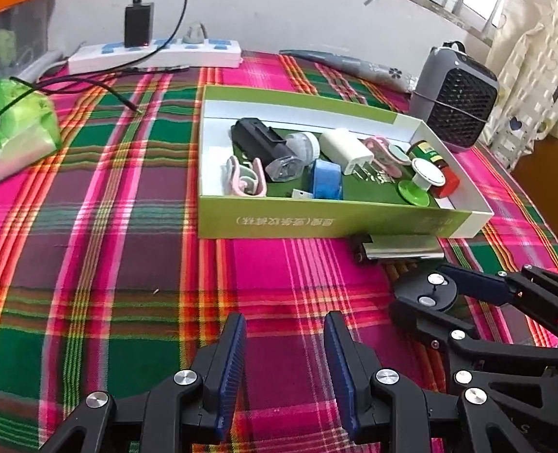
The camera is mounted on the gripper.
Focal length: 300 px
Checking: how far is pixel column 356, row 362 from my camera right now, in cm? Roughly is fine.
8 cm
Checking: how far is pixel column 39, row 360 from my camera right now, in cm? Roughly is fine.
10 cm
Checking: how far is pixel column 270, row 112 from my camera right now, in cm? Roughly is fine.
27 cm
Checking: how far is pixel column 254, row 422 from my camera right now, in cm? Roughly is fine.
11 cm
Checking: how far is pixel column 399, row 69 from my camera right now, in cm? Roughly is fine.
65 cm
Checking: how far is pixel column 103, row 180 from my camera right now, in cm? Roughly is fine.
19 cm
